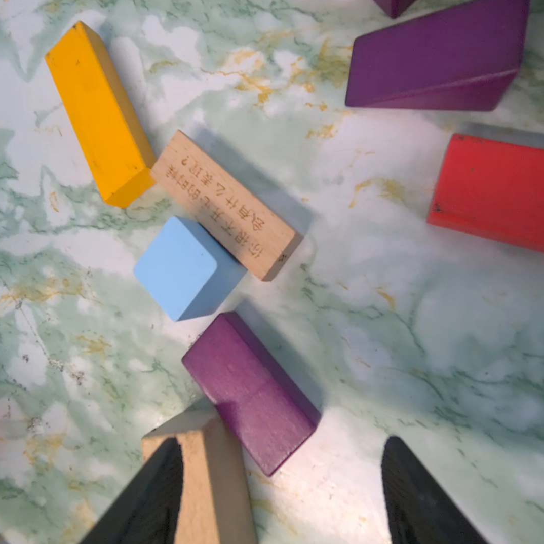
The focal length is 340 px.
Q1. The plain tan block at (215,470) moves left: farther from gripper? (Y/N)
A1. Y

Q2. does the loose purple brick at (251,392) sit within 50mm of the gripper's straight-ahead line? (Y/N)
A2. Y

